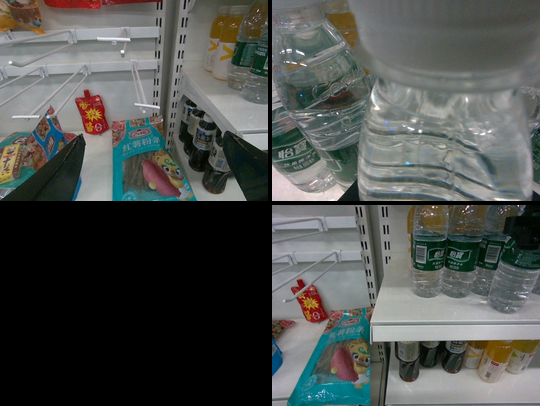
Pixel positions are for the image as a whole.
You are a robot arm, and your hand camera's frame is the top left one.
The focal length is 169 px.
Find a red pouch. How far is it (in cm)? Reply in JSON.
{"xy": [92, 114], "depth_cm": 61.8}
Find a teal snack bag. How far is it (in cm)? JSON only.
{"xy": [146, 163], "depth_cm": 46.5}
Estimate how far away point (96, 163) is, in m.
0.529
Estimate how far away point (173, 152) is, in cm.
69.7
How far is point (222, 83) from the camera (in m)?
0.454
